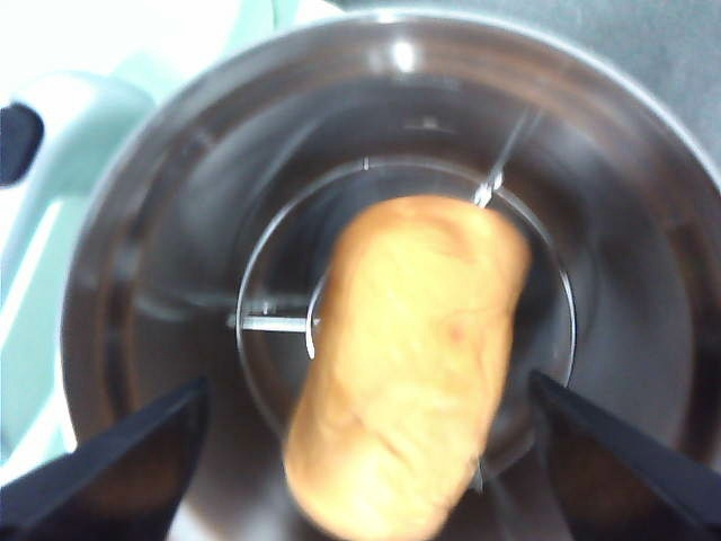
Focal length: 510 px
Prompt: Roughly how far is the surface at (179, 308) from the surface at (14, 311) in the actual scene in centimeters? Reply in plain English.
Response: The surface at (14, 311) lies at a distance from the surface at (179, 308) of about 6.0 centimetres.

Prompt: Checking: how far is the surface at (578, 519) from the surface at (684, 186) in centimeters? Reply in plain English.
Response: The actual distance between the surface at (578, 519) and the surface at (684, 186) is close to 7.0 centimetres.

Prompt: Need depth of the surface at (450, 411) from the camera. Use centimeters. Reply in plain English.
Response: The surface at (450, 411) is at a depth of 11.8 centimetres.

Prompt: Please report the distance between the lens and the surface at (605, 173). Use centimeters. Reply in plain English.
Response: The distance from the camera to the surface at (605, 173) comes out to 11.9 centimetres.

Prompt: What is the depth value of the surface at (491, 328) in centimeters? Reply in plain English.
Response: From the lens, the surface at (491, 328) is about 12.2 centimetres away.

